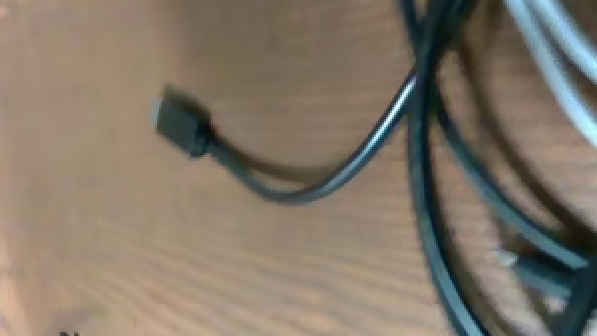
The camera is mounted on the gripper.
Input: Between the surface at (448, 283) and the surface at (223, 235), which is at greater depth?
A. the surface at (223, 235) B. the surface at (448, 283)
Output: A
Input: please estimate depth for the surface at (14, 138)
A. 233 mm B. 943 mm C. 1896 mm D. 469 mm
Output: D
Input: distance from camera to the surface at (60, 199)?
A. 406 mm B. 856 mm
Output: A
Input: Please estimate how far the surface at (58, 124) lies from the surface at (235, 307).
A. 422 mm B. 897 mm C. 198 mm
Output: C
